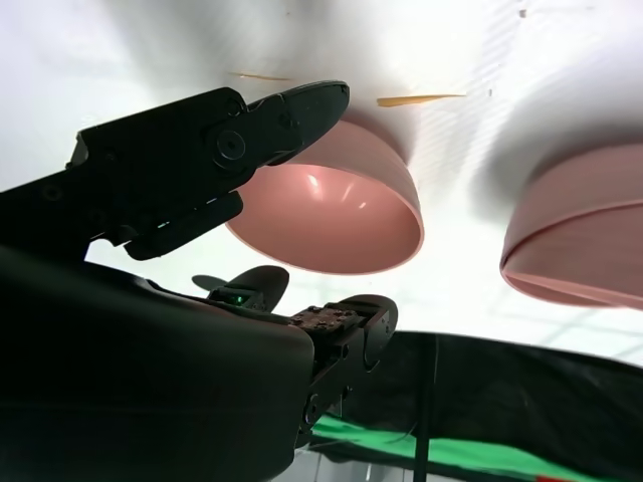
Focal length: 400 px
As for the spot at pixel (156, 100) and the spot at pixel (259, 51), the farther away is the spot at pixel (156, 100).
Checking the spot at pixel (443, 450) against the spot at pixel (80, 21), the farther from the camera turns out to be the spot at pixel (443, 450).
Seen from the camera, the spot at pixel (226, 149) lies at a depth of 9 centimeters.
The spot at pixel (443, 450) and the spot at pixel (226, 149) sit about 89 centimeters from each other.
The z-distance from the camera to the spot at pixel (179, 323) is 7 centimeters.
Looking through the camera, the spot at pixel (177, 119) is about 8 centimeters away.
